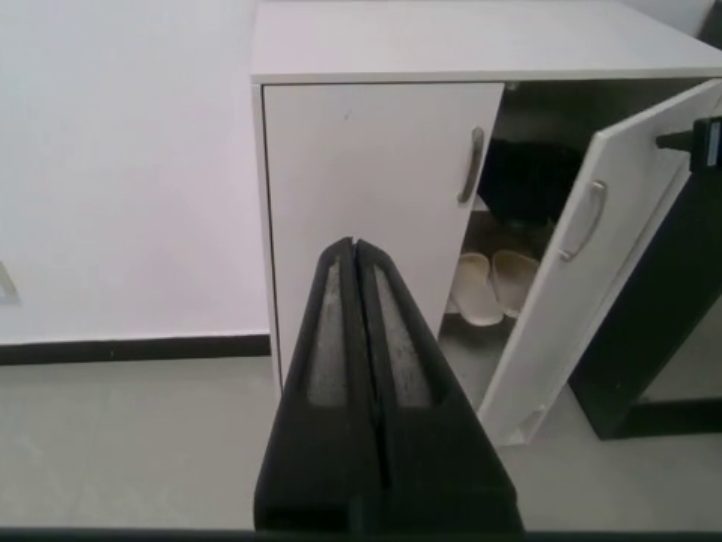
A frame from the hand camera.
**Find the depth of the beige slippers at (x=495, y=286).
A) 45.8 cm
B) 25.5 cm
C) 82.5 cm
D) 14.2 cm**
C

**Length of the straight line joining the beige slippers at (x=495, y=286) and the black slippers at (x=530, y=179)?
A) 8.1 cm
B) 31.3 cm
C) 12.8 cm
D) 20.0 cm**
D

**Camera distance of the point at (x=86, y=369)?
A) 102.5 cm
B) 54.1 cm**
A

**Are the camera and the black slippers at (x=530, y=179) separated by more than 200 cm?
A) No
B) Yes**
A

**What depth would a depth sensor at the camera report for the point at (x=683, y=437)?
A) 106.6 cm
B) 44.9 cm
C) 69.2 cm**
A

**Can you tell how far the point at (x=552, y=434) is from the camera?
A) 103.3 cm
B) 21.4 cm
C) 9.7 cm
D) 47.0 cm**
A

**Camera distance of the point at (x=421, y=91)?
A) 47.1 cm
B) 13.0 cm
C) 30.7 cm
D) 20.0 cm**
A

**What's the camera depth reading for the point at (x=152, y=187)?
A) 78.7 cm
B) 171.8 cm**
A

